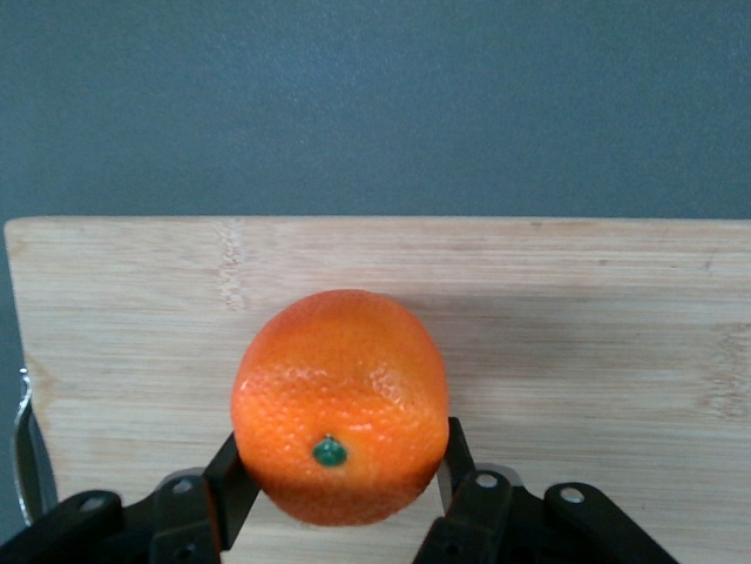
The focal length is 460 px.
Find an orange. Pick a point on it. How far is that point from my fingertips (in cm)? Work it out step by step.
Where the fingertips would meet: pixel (350, 459), depth ≈ 16.4 cm
Orange: pixel (340, 410), depth ≈ 11.8 cm
Forward = object depth - fingertip depth = 11.8 - 16.4 = -4.6 cm
Right of the fingertips ≈ 0.0 cm
Down from the fingertips ≈ -3.0 cm
Straight-line distance = sqrt(forward^2 + right^2 + down^2) = sqrt((-4.6)^2 + 0.0^2 + (-3.0)^2) = 5.5 cm
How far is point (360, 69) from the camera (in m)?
0.167
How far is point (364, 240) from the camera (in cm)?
16.5
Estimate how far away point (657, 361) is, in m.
0.164
